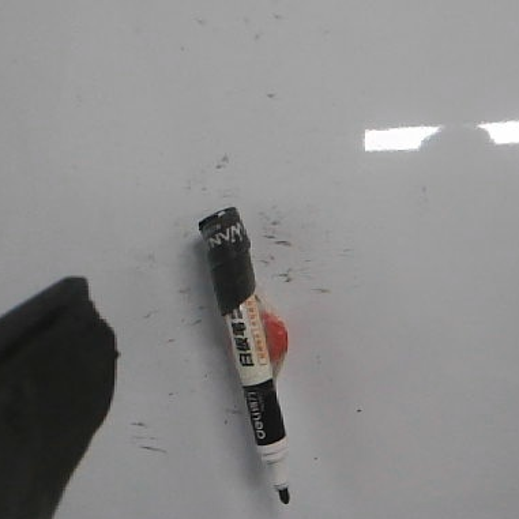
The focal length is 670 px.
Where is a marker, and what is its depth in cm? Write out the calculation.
Position in the image: (225, 234)
Edges: (218, 211), (288, 487)
Span in the image = √((288 − 218)² + (487 − 211)²) = 285 px
Physical span ≈ 14.4 cm
Depth = focal length × physical span / span in the image = 670 × 14.4 / 285 = 33.9 cm
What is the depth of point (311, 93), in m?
0.34
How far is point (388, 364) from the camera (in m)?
0.34
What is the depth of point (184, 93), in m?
0.34
